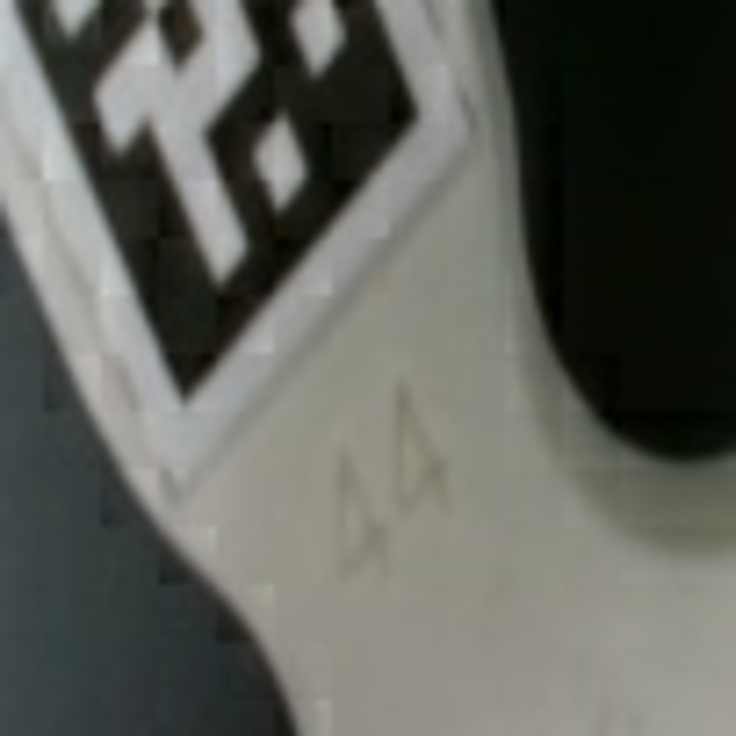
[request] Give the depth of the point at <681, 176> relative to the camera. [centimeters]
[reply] About 10.8 cm.
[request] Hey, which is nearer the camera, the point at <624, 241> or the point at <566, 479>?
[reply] The point at <566, 479>.
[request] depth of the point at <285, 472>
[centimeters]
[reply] About 8.4 cm.
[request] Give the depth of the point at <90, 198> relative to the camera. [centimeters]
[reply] About 8.5 cm.
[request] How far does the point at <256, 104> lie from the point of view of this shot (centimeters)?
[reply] About 8.1 cm.
